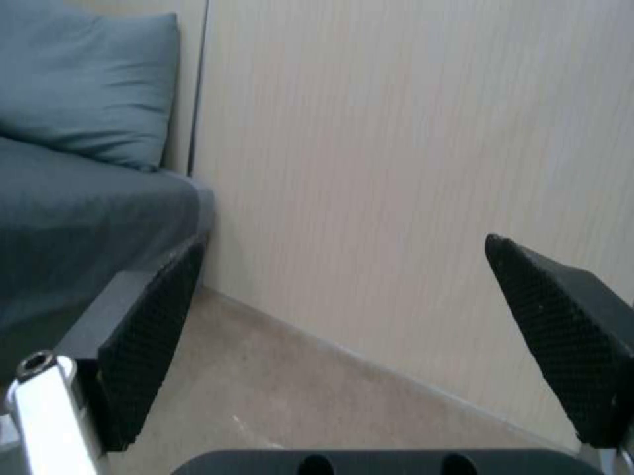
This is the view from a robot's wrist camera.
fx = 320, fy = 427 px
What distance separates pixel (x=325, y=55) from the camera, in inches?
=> The depth is 37.0 inches.
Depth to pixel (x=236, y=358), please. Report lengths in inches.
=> Looks like 34.5 inches.
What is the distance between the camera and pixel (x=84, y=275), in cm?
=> Depth: 66.3 centimetres.
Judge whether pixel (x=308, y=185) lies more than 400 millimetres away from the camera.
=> Yep
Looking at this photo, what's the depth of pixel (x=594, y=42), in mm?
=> Close to 730 millimetres.
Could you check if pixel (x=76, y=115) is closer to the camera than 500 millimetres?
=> Nope
